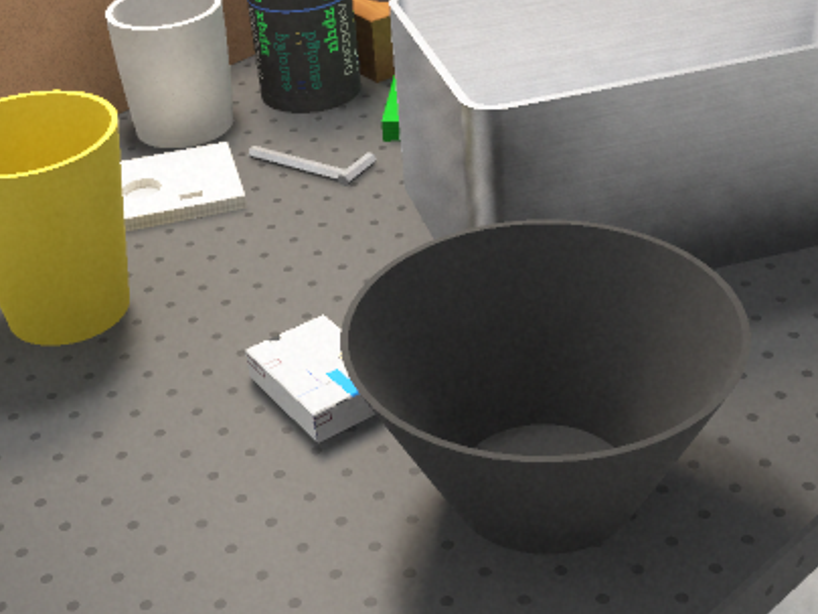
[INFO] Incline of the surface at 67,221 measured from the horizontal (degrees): 83°
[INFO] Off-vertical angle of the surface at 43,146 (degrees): 8°
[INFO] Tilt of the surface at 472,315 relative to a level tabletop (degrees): 65°
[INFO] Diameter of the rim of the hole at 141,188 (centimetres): 2.3 centimetres
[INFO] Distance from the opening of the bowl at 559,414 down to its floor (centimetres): 7.7 centimetres
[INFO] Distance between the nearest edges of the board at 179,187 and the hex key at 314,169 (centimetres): 1.0 centimetres
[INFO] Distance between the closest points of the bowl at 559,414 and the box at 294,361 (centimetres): 3.3 centimetres
